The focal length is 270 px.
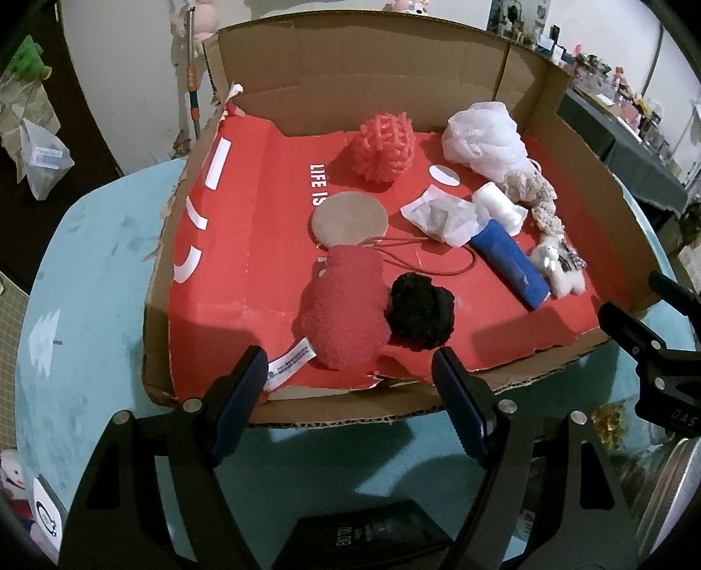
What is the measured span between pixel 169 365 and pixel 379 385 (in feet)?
0.329

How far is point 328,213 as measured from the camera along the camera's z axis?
0.190 m

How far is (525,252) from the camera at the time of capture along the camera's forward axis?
19.1 centimetres

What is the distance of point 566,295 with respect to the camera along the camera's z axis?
0.547 feet

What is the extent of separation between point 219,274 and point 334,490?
142mm

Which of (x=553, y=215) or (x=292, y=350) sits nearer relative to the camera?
(x=292, y=350)

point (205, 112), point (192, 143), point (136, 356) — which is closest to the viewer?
point (136, 356)

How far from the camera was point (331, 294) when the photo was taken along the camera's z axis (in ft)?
0.461

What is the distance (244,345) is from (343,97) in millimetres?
238

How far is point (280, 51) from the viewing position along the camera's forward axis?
17.0 centimetres

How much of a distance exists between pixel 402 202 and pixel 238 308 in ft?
0.480

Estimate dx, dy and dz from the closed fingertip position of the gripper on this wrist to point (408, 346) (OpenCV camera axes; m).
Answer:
(0.035, 0.003, 0.019)

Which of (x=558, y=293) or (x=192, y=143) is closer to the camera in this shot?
(x=558, y=293)

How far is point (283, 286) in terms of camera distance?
16.9 centimetres

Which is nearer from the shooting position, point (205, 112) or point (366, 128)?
point (366, 128)

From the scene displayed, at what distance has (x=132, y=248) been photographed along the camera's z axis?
0.193m

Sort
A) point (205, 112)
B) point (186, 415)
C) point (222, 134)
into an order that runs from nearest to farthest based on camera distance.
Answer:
1. point (186, 415)
2. point (222, 134)
3. point (205, 112)

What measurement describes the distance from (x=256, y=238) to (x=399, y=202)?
11.4cm

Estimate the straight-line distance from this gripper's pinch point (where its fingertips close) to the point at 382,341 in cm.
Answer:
1.9

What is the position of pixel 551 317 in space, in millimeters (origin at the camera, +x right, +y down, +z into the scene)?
(155, 29, 162)

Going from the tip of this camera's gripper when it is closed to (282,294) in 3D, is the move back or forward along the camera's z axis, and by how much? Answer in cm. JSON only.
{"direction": "forward", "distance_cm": 3.5}

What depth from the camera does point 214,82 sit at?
0.159 metres

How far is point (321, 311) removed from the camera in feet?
0.452

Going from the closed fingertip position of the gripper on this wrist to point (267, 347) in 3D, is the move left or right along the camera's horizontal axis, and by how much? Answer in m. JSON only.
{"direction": "left", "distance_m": 0.045}

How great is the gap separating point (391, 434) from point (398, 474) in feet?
0.084

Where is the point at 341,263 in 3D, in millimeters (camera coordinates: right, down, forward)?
(-4, -9, 151)

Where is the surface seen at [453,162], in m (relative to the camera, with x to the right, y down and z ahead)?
(0.105, -0.117, 0.239)
